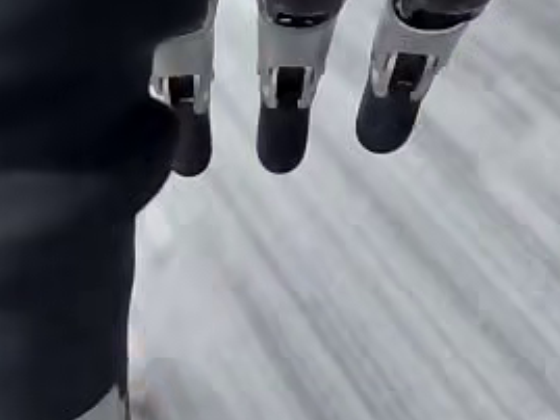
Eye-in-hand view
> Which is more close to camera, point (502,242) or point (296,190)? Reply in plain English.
Looking at point (502,242) and point (296,190), what sits nearer the lens is point (502,242).
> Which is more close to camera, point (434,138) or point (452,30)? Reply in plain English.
Looking at point (434,138) and point (452,30), what sits nearer the lens is point (452,30).
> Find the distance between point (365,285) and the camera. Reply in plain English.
The distance from the camera to point (365,285) comes out to 68.1cm.
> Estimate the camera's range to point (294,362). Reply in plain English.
Point (294,362) lies at roughly 67.8cm from the camera.
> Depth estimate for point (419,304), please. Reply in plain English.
In this image, the depth of point (419,304) is roughly 65.1cm.
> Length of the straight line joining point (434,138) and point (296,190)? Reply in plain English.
Point (434,138) and point (296,190) are 16.0cm apart.
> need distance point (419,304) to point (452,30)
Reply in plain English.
Point (452,30) lies at a distance from point (419,304) of about 54.1cm.
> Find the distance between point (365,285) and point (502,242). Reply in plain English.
Point (365,285) and point (502,242) sit about 13.8cm from each other.
